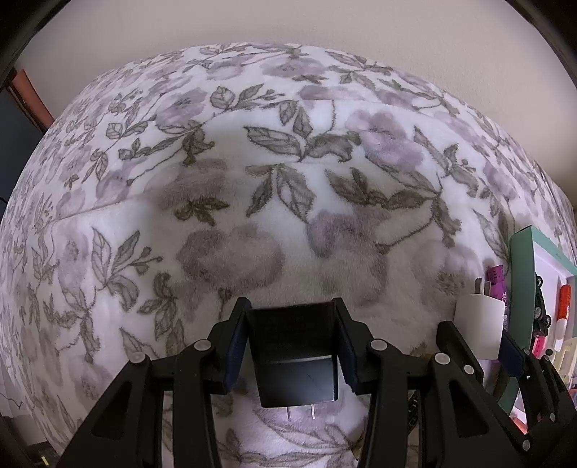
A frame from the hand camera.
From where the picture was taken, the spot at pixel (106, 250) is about 13 centimetres away.
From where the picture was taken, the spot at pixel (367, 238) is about 13 centimetres away.
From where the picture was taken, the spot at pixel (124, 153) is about 16 centimetres away.
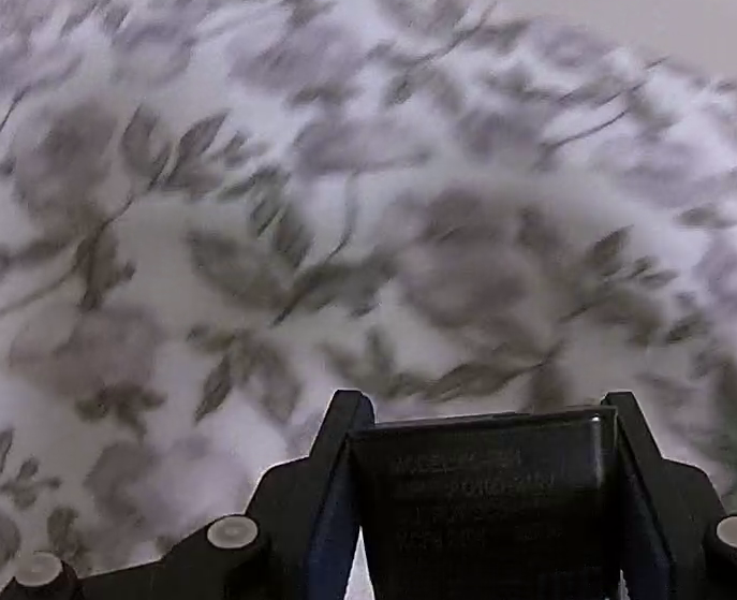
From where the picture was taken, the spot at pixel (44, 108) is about 33 centimetres away.
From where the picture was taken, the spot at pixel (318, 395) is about 26 centimetres away.
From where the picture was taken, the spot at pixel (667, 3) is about 35 centimetres away.
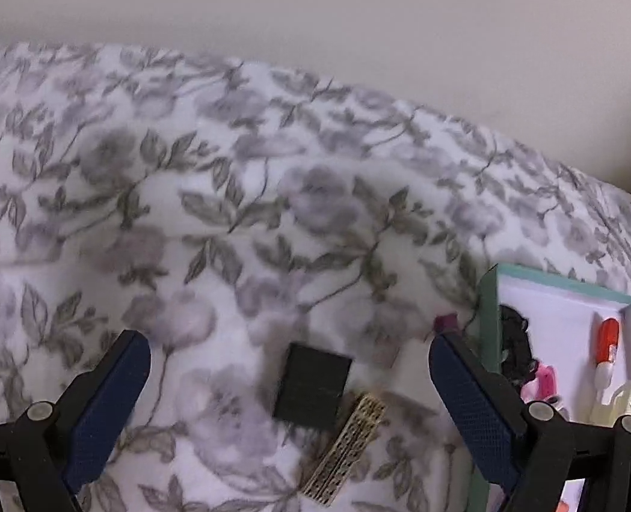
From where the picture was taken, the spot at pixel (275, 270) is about 28 centimetres away.
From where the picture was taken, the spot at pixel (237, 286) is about 27 centimetres away.
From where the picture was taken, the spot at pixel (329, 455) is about 21 centimetres away.
